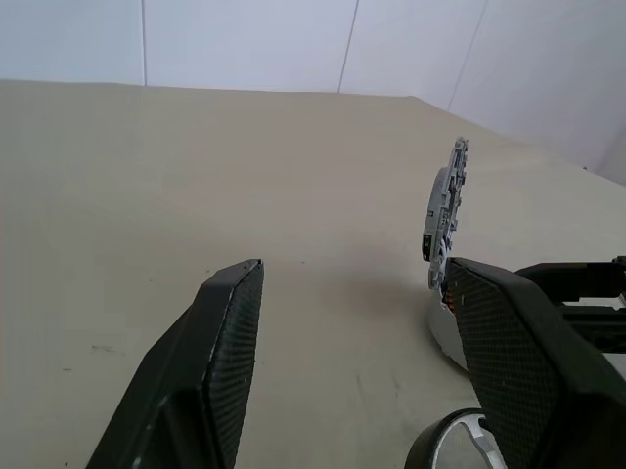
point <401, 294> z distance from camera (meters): 0.26
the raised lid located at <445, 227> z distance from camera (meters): 0.20
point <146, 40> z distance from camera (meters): 0.50
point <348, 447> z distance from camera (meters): 0.17
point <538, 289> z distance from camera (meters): 0.08
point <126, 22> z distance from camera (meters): 0.47
